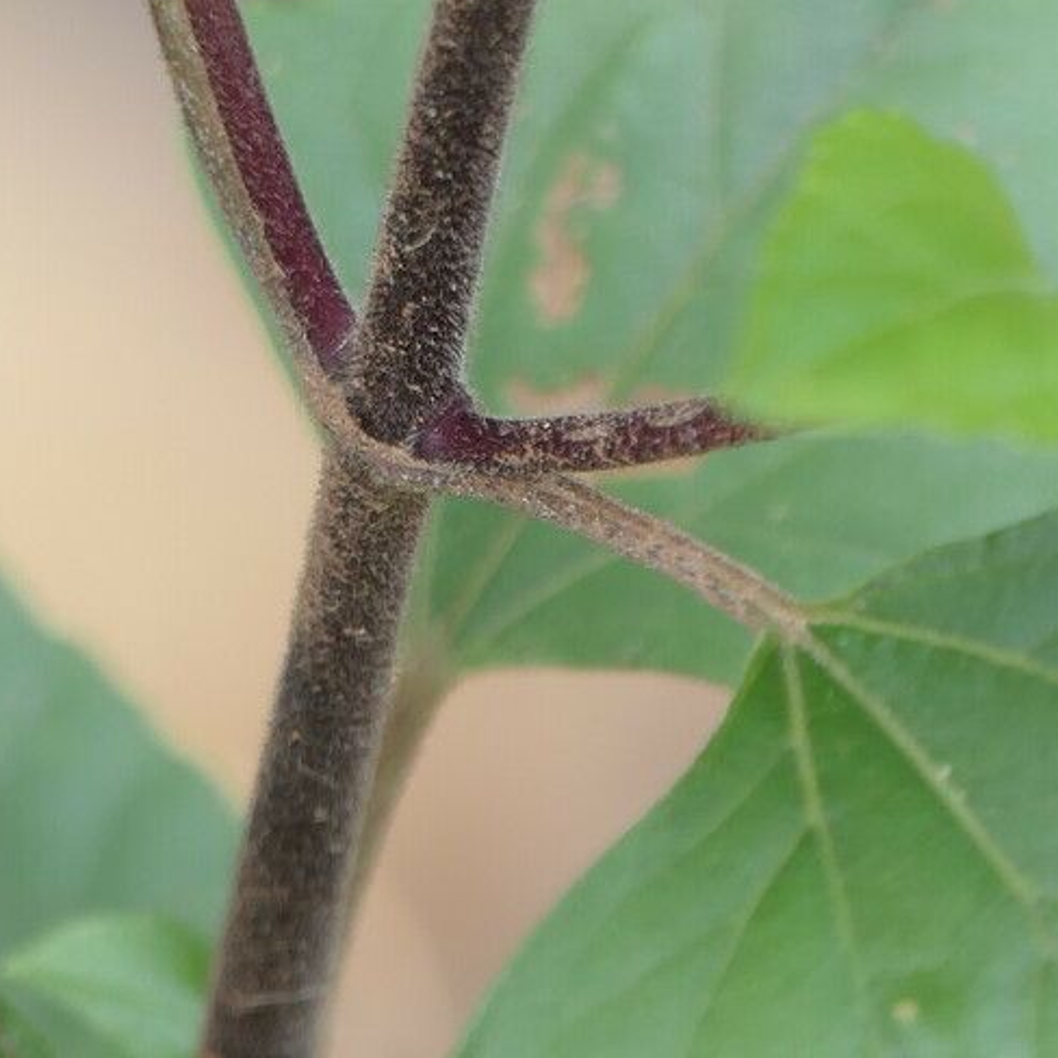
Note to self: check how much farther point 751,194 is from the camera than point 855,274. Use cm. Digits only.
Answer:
11.7
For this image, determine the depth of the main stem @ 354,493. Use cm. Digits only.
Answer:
18.2
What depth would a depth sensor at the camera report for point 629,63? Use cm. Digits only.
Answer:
25.7
